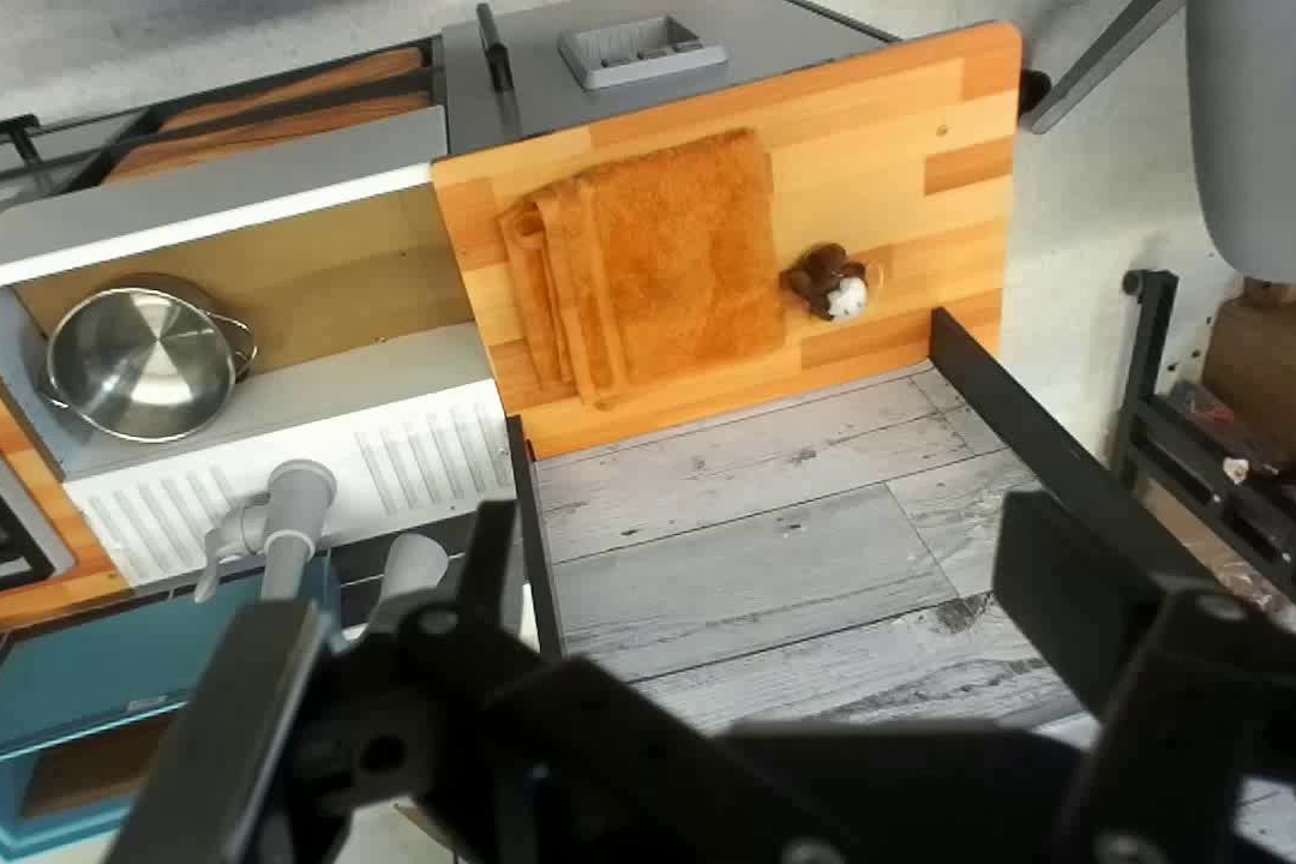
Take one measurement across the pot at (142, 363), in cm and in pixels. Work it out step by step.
Physical size ~ 11.3 cm
Edge pixels: (116, 438), (170, 294)
Apparent size = sqrt((170 - 116)**2 + (438 - 294)**2) = 154 px
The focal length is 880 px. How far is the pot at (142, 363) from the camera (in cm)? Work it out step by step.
Depth = focal length * physical size / apparent size = 880 * 11.3 / 154 = 64.6 cm
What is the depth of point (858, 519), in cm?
56.4
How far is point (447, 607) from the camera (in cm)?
11.6
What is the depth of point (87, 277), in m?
0.637
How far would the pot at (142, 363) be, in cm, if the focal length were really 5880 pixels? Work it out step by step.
Depth = focal length * physical size / apparent size = 5880 * 11.3 / 154 = 431.5 cm
